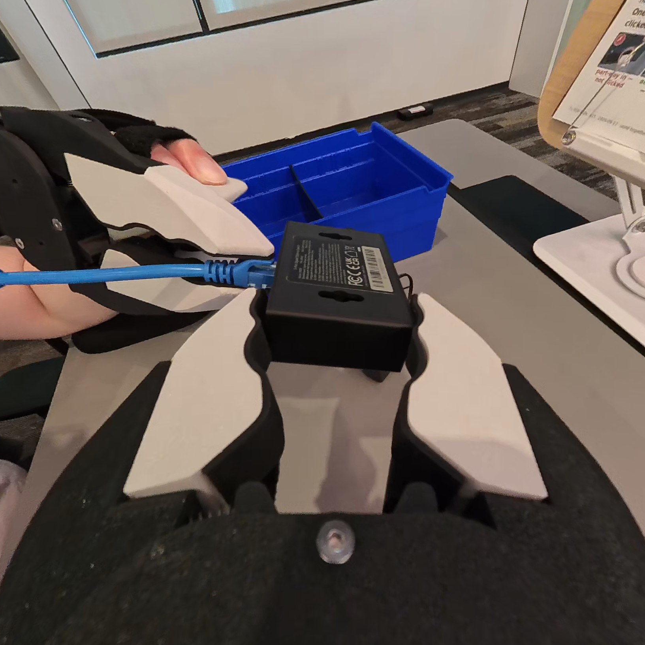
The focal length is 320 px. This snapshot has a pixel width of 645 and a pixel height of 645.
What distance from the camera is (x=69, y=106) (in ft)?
6.830

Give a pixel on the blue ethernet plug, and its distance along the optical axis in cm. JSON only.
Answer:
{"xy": [242, 271], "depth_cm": 13.8}

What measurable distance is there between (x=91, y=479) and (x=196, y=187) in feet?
0.369

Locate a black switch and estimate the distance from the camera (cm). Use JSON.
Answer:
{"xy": [336, 269], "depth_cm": 12.9}

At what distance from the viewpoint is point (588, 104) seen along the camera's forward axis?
27.3 centimetres

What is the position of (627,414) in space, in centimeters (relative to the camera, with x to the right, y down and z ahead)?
(25.5, 7.6, 25.2)

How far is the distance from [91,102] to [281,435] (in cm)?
296.7

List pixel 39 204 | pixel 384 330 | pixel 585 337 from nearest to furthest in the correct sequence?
pixel 384 330 → pixel 39 204 → pixel 585 337

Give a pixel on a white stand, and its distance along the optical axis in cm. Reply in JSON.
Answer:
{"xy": [636, 290], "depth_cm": 31.7}

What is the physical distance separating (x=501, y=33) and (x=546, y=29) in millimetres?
328

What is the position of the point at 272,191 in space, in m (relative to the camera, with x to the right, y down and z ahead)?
(-0.075, -0.203, 0.495)

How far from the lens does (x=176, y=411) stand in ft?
0.248

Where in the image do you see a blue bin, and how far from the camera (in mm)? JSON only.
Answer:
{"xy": [410, 204], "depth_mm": 349}

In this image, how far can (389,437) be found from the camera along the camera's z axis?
27.6 centimetres

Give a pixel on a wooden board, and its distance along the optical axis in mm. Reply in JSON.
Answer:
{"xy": [572, 64], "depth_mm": 287}

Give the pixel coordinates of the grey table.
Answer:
(533, 372)

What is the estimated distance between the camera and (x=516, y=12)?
8.065ft

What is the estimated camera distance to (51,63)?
196.5cm

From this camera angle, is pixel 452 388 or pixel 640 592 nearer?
pixel 640 592

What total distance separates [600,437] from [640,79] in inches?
11.35

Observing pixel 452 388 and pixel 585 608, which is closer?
pixel 585 608

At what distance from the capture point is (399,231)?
1.239ft

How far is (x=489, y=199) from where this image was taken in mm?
476
